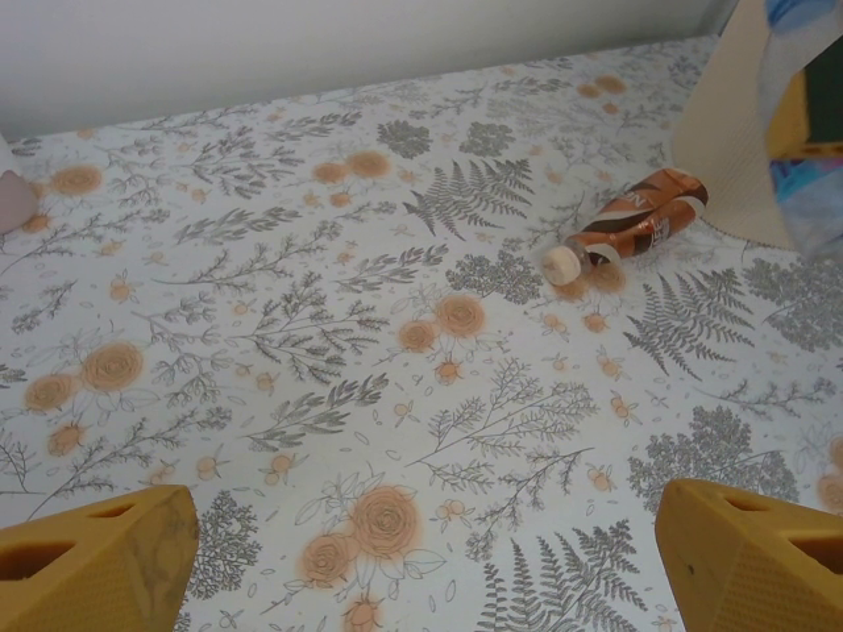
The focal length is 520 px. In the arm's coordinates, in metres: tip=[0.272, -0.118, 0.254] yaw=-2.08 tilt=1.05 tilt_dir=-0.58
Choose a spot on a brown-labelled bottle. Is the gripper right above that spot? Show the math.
Brown-labelled bottle: pixel (635, 221)
Spot straight below the gripper: (374, 622)
Offset right in the picture: about 0.208 m
Offset up in the picture: about 0.294 m
Picture right, in the arm's axes = (cos(yaw), sin(yaw)) = (cos(-2.08), sin(-2.08)) = (-0.487, -0.873)
Picture up, in the arm's axes = (-sin(yaw), cos(yaw)) = (0.873, -0.487)
Move = offset right * picture right + offset up * picture up = 0.208 * (-0.487, -0.873) + 0.294 * (0.873, -0.487) = (0.155, -0.325) m
Goal = tip + move = (0.272, -0.118) + (0.155, -0.325) = (0.427, -0.443) m
Distance to move = sqrt(0.155^2 + (-0.325)^2) = 0.360 m
Lined up (within 0.02 m)? 0.360 >= 0.02, so no
